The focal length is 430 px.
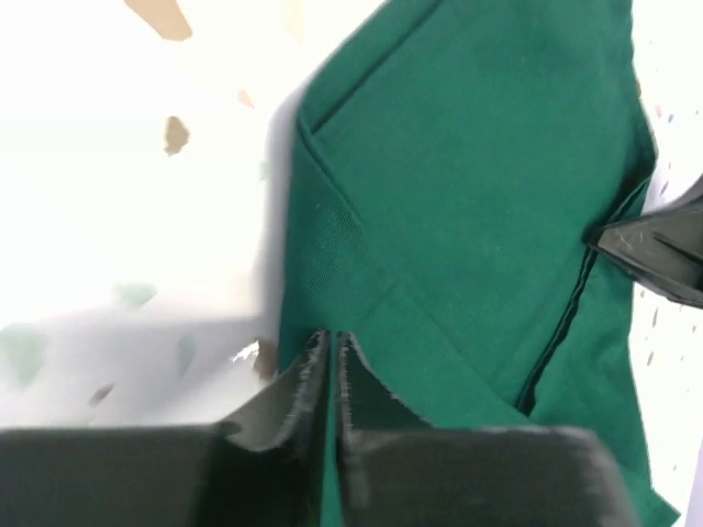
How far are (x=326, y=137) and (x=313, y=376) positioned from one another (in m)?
0.085

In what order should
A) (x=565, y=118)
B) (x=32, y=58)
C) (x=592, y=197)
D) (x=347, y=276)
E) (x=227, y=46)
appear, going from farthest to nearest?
(x=592, y=197) → (x=565, y=118) → (x=347, y=276) → (x=227, y=46) → (x=32, y=58)

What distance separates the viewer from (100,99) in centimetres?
10.8

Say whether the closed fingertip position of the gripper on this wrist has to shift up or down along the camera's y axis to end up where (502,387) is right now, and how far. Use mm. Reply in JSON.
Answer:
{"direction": "down", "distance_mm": 46}

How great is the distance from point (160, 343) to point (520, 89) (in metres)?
0.191

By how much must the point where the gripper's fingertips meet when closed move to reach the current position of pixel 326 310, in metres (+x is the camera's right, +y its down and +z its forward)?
(-0.004, -0.008, 0.011)

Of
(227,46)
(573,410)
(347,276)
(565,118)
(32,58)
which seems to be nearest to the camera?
(32,58)

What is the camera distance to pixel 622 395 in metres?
0.321

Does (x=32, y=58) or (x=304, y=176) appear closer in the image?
(x=32, y=58)

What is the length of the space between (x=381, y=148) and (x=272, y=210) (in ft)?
0.164

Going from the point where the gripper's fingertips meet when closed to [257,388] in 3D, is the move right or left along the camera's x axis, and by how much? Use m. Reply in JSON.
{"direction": "left", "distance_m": 0.028}

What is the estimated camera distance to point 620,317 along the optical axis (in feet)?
1.046

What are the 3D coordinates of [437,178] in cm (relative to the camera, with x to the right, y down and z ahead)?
(3.4, -3.8, 18.4)

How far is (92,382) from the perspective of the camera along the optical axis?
0.119 m

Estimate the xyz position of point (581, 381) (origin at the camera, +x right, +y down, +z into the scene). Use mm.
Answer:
(161, 82, 306)

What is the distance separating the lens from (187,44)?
0.119 m

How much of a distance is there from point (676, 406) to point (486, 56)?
1.713ft

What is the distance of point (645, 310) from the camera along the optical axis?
0.382 meters

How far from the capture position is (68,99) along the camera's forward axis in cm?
10.4

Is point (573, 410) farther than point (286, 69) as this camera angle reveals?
Yes

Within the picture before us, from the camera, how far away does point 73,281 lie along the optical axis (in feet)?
0.366

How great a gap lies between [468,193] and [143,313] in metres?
0.142

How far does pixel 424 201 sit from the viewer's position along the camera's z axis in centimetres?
18.1

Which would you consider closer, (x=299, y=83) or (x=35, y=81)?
(x=35, y=81)

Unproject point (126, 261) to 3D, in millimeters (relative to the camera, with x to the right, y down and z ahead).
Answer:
(-65, -1, 119)

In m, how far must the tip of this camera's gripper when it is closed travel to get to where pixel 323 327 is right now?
0.012

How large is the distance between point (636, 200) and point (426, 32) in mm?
217
